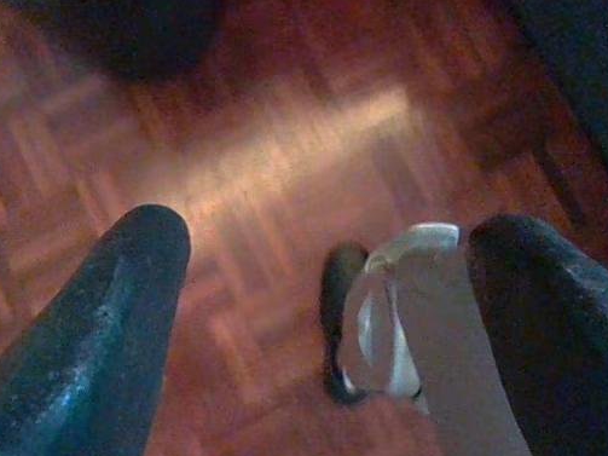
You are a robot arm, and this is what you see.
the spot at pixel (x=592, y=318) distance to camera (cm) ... 6.7
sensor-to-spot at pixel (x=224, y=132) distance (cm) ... 65.4
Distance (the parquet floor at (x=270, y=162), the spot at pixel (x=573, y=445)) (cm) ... 60.2
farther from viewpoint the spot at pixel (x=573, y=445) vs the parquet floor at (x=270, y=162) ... parquet floor at (x=270, y=162)
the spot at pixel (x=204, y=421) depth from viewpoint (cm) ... 63.4
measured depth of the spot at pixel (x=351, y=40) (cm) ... 66.7
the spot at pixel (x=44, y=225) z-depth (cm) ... 64.4
